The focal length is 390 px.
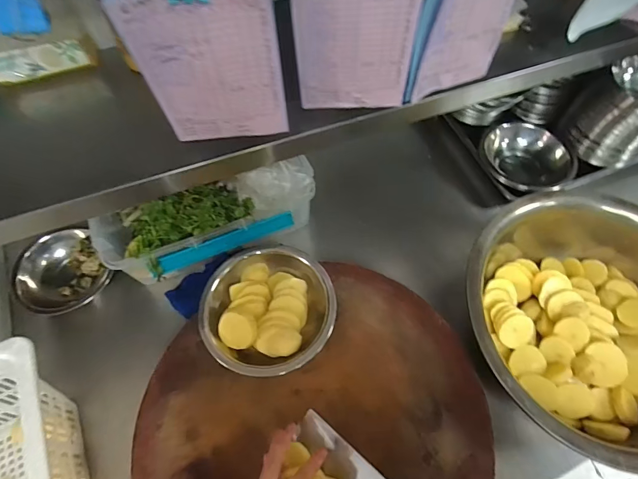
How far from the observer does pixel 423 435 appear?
0.527m

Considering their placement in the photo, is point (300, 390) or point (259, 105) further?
point (300, 390)

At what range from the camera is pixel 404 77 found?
0.466 m

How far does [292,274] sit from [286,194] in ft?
0.457

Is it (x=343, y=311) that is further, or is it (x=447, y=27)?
(x=343, y=311)

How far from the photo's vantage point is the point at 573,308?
619mm

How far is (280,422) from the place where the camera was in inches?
21.32

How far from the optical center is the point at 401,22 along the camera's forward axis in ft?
1.300

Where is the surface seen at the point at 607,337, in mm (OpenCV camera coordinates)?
(482, 164, 614)

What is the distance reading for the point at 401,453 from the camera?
51.9cm

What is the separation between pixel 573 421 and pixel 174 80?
2.323ft

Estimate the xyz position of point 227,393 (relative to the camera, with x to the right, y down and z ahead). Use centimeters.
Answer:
(-13.1, 22.2, 56.3)

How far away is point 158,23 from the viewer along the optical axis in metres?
0.337

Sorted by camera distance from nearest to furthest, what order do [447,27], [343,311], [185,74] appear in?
[185,74] → [447,27] → [343,311]

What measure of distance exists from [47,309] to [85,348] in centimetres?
9.5

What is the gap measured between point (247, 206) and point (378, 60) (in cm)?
35.2

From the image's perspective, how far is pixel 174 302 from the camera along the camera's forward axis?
0.709 metres

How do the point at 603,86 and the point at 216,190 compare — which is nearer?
the point at 216,190

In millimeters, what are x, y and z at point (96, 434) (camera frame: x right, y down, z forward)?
(-368, 326, 663)

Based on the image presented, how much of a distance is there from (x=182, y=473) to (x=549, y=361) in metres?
0.579

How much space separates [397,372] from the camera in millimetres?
563

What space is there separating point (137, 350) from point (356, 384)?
43.8 centimetres

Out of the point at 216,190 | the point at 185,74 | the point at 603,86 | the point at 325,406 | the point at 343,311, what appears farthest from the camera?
the point at 603,86
